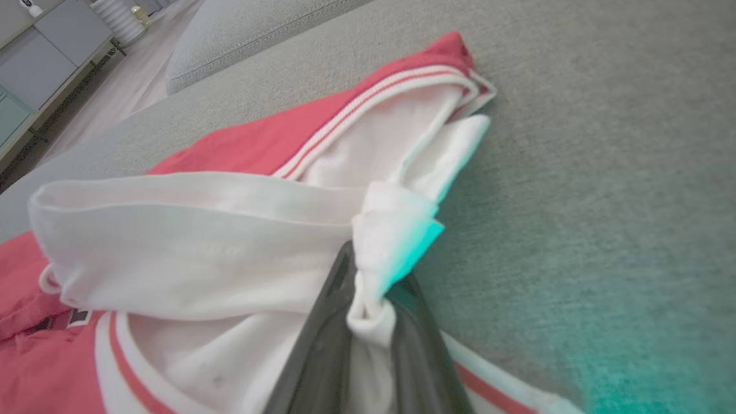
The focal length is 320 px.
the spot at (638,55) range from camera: 0.110 m
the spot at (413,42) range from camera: 0.169 m
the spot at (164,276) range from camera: 0.091 m
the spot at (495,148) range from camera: 0.108 m
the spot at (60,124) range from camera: 2.061 m
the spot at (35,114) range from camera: 1.830 m
